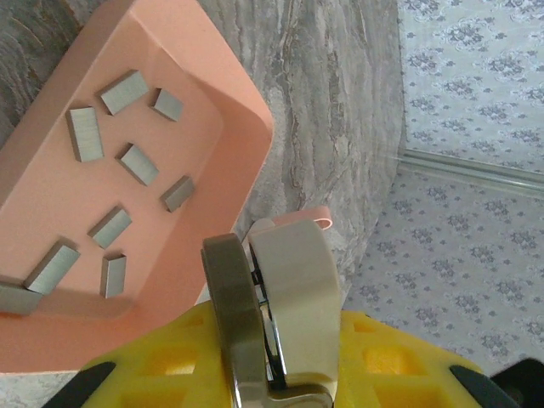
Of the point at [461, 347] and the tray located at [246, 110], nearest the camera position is the tray located at [246, 110].
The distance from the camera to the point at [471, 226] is 76.2 cm.
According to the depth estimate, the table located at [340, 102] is 42.9 cm from the camera.
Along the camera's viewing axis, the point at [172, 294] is 22.6 cm out.
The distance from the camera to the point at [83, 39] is 14.6 cm.
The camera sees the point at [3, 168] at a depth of 12.7 cm.
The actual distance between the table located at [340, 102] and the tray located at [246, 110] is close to 22.7 cm.
